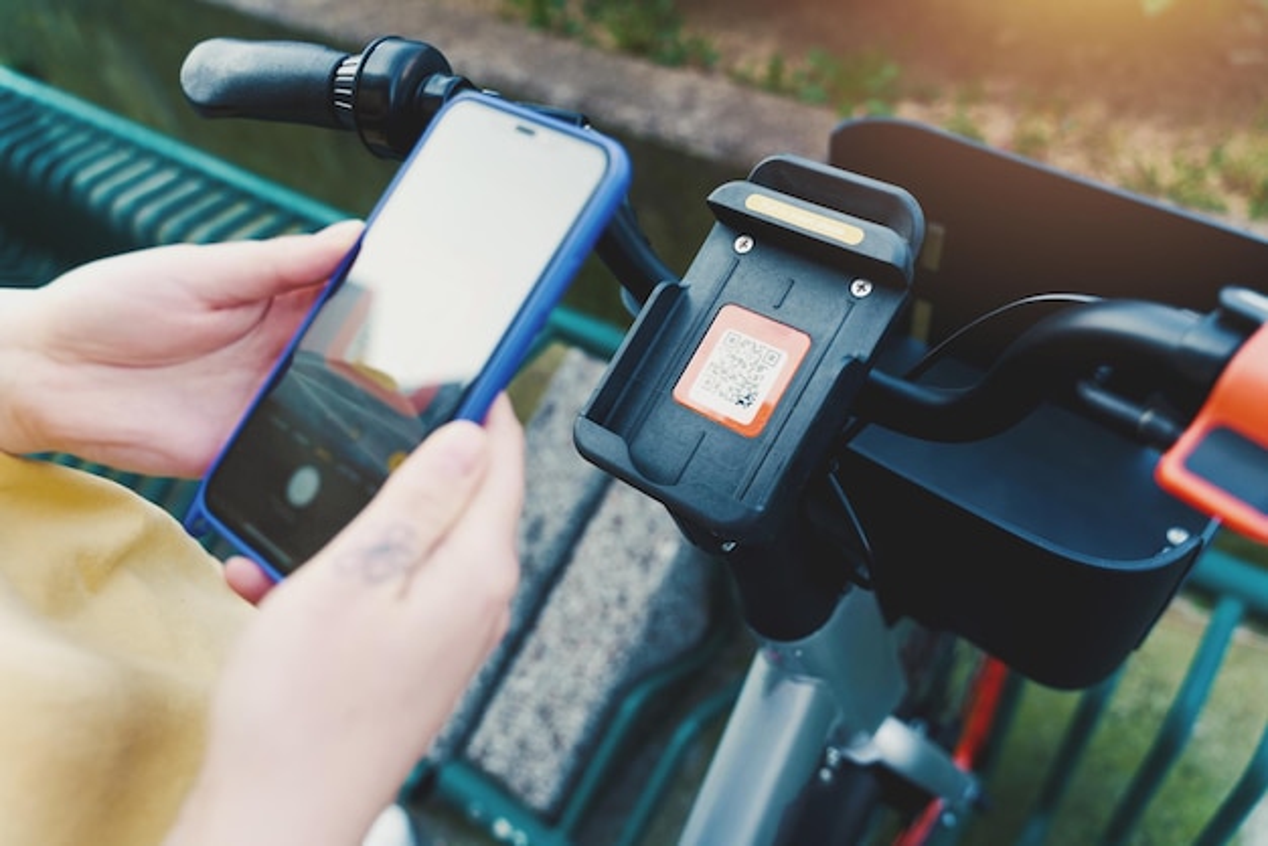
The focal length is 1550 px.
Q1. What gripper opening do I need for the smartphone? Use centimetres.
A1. 6.1

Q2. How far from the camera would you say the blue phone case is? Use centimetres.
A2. 44.4

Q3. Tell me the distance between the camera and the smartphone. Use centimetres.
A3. 47.9

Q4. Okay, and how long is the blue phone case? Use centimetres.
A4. 16.3

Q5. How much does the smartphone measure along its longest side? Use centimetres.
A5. 16.4

